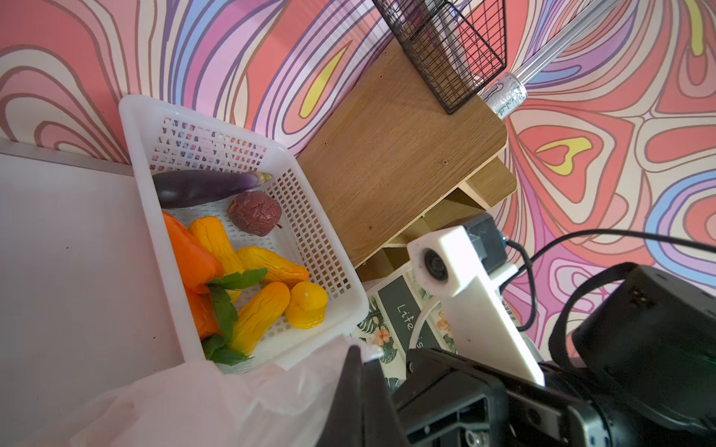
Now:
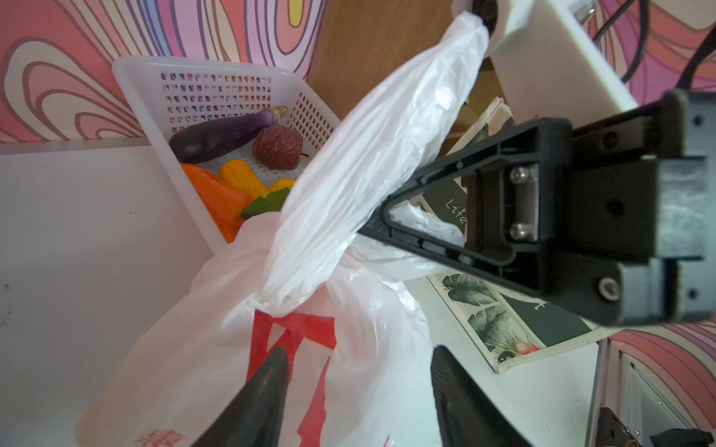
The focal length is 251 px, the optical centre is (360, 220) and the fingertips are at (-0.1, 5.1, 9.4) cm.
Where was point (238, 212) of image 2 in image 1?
[204, 279]
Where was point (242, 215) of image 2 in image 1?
[207, 284]
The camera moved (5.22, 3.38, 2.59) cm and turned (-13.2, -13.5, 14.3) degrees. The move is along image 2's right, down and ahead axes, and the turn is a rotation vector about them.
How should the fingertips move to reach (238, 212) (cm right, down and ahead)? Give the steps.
In image 1: (204, 279)
Lens distortion: small
Corrected for the turn = (204, 279) rotated by (13.2, 13.5, -14.3) degrees = (290, 242)
Parallax in x = 290 - 238 = 52 px
Pixels from centre = 290 - 360 = -70 px
Depth = (focal length * move right - pixels from centre * move ahead) / parallax = (251 * 5.22 - (-70) * 2.59) / 52 = (1310.22 - (-181.3)) / 52 = 1491.52 / 52 = 28.7 cm
Right of the camera = (x - centre x) * depth / focal length = (238 - 360) * 28.7 / 251 = -13.9 cm
Down from the camera = (y - centre y) * depth / focal length = (212 - 220) * 28.7 / 251 = -0.9 cm
From the fingertips = (right, down, depth) - fingertips = (-13.9, -0.9, 28.7) - (-0.1, 5.1, 9.4) = (-13.8, -6.0, 19.3) cm
Would the fingertips close on that exact spot? no
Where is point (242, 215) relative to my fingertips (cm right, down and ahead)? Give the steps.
In image 1: (207, 284)
Lens distortion: small
Corrected for the turn = (207, 284) rotated by (13.2, 13.5, -14.3) degrees = (294, 246)
Parallax in x = 294 - 242 = 52 px
Pixels from centre = 294 - 360 = -66 px
Depth = (focal length * move right - pixels from centre * move ahead) / parallax = (251 * 5.22 - (-66) * 2.59) / 52 = (1310.22 - (-170.94)) / 52 = 1481.16 / 52 = 28.5 cm
Right of the camera ~ -13.4 cm
Down from the camera ~ -0.4 cm
From the fingertips = (right, down, depth) - fingertips = (-13.4, -0.4, 28.5) - (-0.1, 5.1, 9.4) = (-13.3, -5.5, 19.1) cm
Would the fingertips close on that exact spot? no
